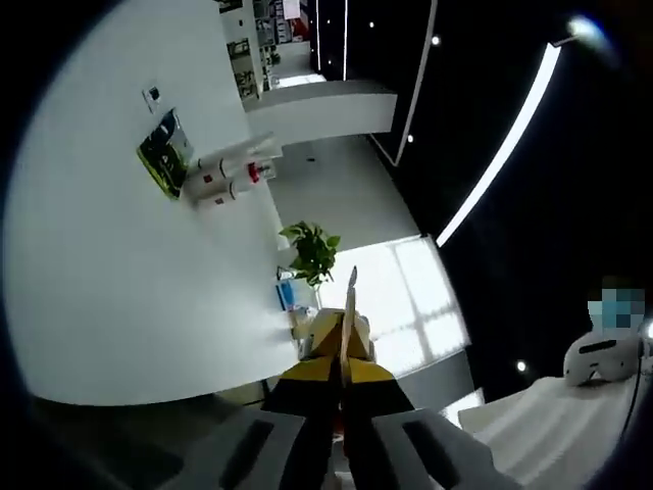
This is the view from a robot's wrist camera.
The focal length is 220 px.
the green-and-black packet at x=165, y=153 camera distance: 22.2 centimeters
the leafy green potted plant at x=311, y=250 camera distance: 119.3 centimeters
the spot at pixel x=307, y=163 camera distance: 327.8 centimeters
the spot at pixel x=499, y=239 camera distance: 191.1 centimeters
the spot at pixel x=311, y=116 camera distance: 235.1 centimeters
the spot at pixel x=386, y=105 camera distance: 240.2 centimeters
